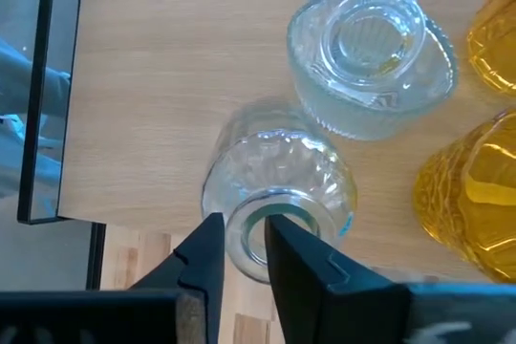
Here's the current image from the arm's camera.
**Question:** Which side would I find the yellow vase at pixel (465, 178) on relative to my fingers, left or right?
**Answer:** Pretty sure it's right.

